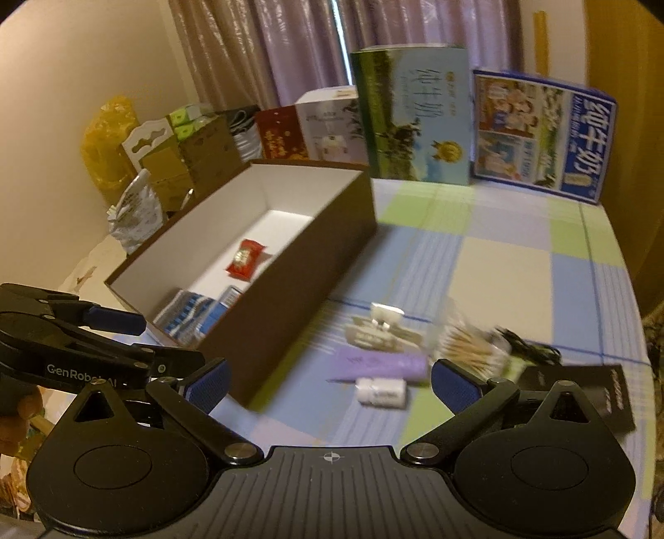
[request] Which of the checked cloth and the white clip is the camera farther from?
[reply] The checked cloth.
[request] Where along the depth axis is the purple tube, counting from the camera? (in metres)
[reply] 0.308 meters.
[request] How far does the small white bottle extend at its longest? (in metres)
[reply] 0.050 meters.
